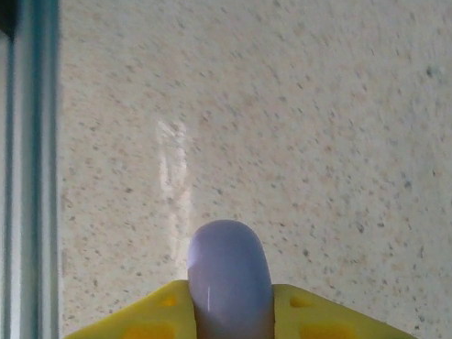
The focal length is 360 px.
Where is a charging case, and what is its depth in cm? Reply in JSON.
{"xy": [228, 277], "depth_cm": 8.1}
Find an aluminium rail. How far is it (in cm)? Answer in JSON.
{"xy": [19, 129], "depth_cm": 31.5}
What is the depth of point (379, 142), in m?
0.224
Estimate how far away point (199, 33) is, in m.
0.275
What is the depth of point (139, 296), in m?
0.256
